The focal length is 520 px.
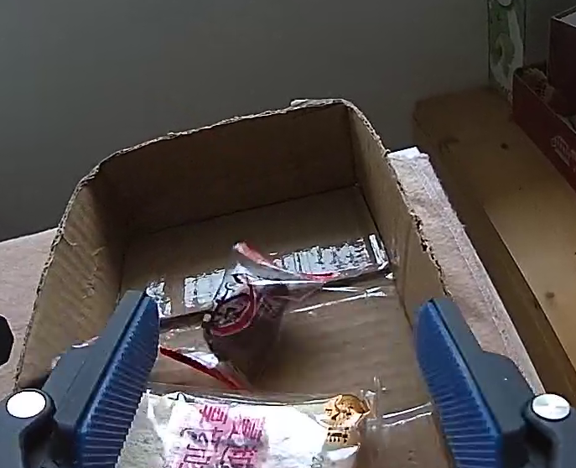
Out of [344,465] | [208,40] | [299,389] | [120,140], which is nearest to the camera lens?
[344,465]

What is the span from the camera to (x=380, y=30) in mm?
735

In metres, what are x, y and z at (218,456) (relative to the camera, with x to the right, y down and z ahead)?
(-0.025, 0.081, 0.174)

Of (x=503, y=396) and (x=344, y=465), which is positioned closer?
(x=503, y=396)

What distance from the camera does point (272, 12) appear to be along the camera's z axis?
69.1 centimetres

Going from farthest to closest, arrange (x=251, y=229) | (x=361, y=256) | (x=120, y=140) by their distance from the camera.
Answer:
(x=120, y=140), (x=251, y=229), (x=361, y=256)

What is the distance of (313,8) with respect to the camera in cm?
69.7

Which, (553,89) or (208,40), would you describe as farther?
(208,40)

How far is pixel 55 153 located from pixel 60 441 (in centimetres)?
80.9

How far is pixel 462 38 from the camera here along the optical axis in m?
0.763

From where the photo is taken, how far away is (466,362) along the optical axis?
9.0 cm

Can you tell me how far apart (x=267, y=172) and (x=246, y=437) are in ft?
0.579

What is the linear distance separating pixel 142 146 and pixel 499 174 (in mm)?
530

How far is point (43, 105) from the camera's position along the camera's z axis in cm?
72.7

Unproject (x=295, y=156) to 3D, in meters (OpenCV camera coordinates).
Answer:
(0.005, -0.046, 0.308)

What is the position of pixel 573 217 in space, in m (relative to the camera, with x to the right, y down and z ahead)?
(0.357, -0.012, 0.580)

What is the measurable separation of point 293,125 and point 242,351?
137 mm

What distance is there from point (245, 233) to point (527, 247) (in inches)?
15.86

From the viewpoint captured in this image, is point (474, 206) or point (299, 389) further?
point (474, 206)

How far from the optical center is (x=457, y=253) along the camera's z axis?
0.273m

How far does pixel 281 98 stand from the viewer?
78.9 cm

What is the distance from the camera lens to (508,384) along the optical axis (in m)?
0.084

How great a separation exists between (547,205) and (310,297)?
46.9cm
